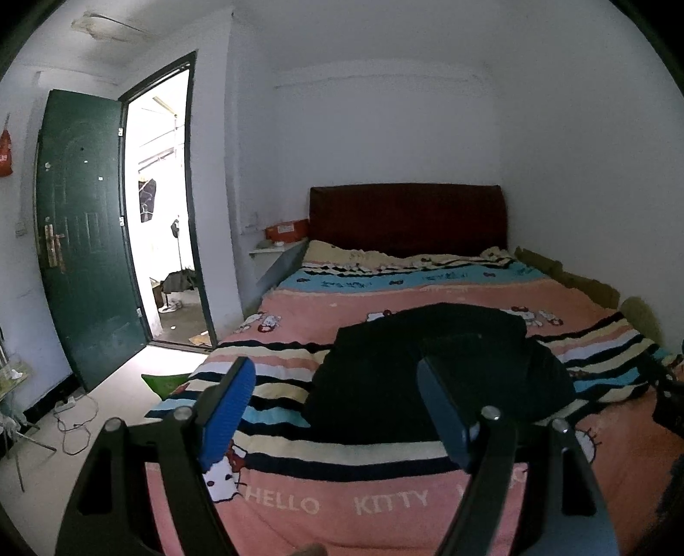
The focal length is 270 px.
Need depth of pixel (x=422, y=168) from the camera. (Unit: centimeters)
180.2 cm
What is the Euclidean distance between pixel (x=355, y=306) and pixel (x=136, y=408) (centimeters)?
134.8 cm
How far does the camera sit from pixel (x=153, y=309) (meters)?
1.864 m
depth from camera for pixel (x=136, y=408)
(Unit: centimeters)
101.5 cm
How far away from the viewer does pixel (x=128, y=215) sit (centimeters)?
153.4 cm
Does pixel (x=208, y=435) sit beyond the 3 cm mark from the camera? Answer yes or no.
yes
